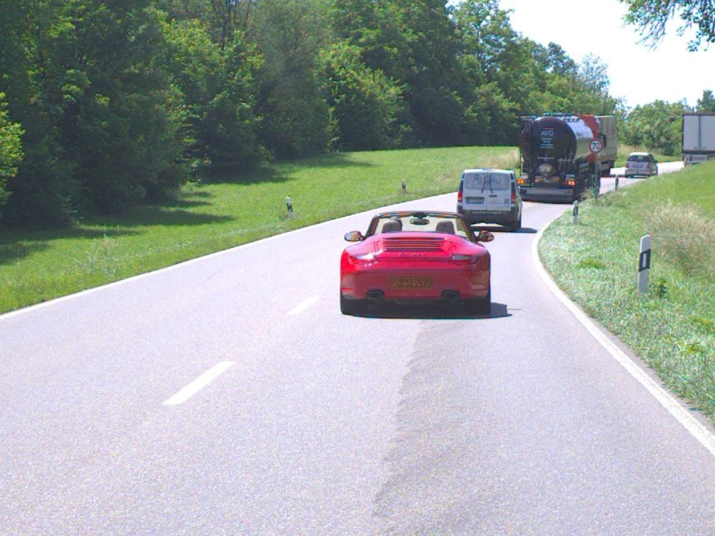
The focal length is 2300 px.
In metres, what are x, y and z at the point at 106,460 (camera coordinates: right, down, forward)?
(-1.44, 1.09, 13.26)

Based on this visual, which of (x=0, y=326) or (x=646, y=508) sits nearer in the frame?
(x=646, y=508)

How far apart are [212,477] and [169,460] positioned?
65 centimetres

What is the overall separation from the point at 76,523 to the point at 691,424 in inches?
218

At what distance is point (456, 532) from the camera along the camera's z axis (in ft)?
33.3

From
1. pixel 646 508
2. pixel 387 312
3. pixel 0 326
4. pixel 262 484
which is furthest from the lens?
pixel 387 312

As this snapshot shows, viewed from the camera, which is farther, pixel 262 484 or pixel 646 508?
pixel 262 484

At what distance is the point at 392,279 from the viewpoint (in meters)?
26.6

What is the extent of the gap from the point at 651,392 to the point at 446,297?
9321 mm

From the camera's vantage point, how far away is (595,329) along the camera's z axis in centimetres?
2509

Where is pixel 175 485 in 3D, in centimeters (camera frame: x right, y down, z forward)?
(-95, 113, 1211)

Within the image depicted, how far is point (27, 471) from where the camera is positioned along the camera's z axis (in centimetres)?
1271

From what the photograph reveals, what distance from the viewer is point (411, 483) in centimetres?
1204

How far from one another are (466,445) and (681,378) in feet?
16.2

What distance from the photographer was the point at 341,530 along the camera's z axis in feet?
34.4

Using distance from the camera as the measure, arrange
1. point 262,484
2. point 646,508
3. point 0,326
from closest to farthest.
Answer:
point 646,508
point 262,484
point 0,326

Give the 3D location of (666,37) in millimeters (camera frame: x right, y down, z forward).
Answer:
(4167, -3081, 30840)

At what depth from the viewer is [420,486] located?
38.7ft

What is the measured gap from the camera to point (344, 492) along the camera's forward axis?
11.8 meters

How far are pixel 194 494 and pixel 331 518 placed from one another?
1.21 m

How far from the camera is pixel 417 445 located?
543 inches

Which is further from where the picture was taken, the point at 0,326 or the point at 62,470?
the point at 0,326

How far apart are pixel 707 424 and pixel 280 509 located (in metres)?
4.69
